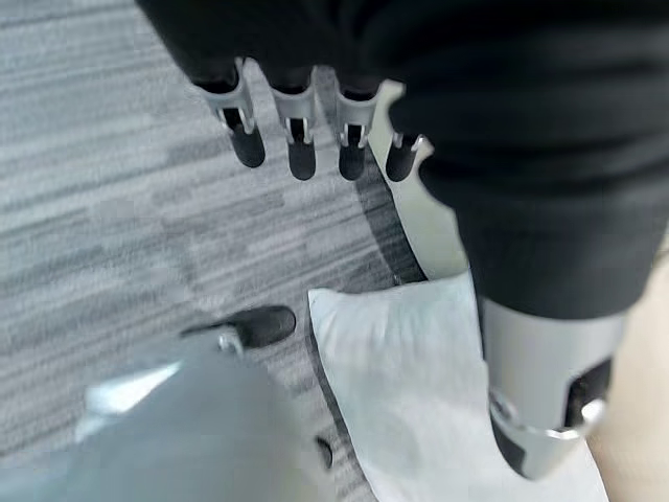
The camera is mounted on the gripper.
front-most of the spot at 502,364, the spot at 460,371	The spot at 502,364
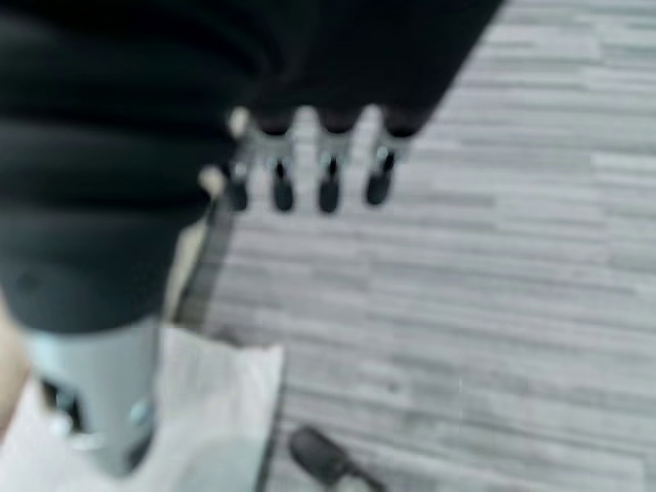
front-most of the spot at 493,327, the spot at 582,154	The spot at 493,327
